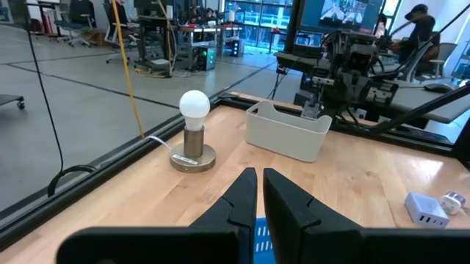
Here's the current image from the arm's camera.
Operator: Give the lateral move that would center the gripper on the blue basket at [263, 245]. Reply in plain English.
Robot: The left/right gap between the gripper fingers and the blue basket at [263, 245] measures 26 millimeters right.
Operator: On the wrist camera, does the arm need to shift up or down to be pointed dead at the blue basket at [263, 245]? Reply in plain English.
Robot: Pointing the TCP at the blue basket at [263, 245] means moving it in the image down.
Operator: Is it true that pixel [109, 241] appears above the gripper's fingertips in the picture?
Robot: No.
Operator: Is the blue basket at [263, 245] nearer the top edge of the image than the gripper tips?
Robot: No.
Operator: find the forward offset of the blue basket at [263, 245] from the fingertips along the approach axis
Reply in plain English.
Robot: Along the tool axis, the blue basket at [263, 245] sits beyond the tool tip by 159 millimeters.
